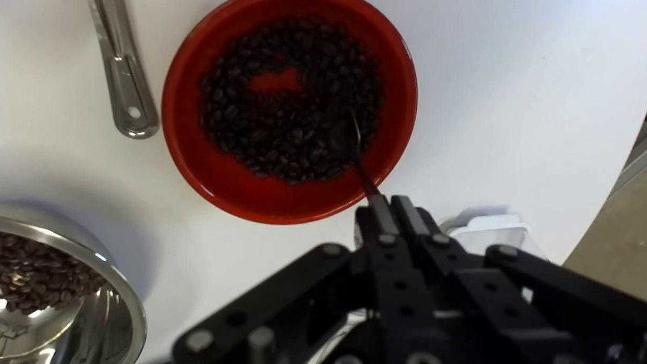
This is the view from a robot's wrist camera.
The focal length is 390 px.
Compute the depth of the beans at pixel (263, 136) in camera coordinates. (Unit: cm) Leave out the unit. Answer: 28.6
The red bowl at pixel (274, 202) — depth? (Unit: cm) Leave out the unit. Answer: 29.7
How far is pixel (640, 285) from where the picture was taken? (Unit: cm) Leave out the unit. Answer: 180.6
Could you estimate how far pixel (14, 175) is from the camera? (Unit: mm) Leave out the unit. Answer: 278
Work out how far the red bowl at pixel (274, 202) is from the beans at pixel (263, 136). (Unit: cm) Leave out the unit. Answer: 5.1
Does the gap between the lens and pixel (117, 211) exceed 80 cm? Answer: No.
